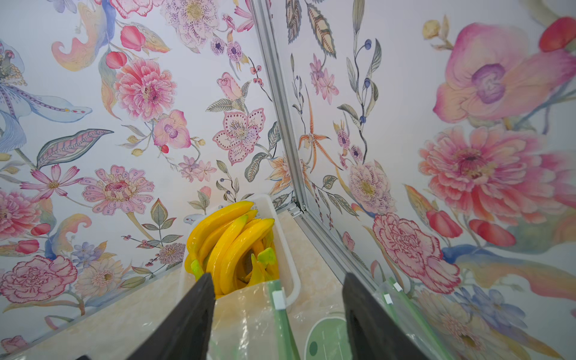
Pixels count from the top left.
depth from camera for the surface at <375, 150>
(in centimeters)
about 34.9 cm

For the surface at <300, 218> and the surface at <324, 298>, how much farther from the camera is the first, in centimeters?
about 25.5 cm

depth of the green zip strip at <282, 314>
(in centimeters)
about 20.2 cm

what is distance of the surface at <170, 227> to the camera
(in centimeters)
about 62.0 cm

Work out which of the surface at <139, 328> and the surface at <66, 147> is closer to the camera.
the surface at <66, 147>

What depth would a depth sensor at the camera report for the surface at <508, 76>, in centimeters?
about 17.1 cm

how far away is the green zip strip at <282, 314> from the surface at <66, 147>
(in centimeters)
about 58.1 cm

